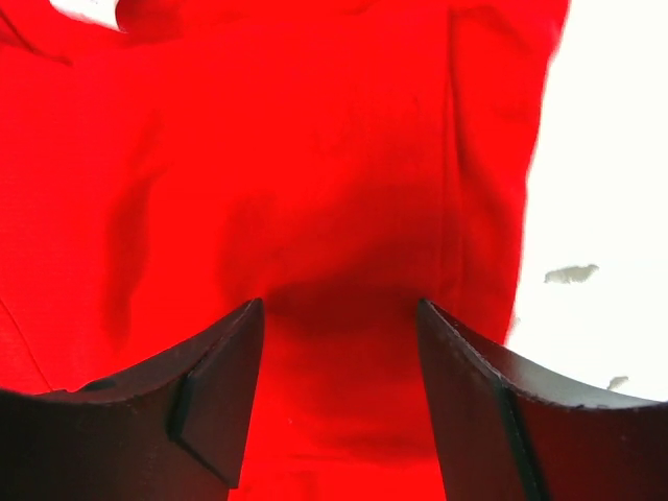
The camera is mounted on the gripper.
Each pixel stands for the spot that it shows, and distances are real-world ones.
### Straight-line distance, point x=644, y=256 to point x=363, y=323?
My estimate is 10.0 cm.

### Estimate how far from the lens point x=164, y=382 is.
Looks like 7.1 cm.

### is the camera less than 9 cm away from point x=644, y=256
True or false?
False

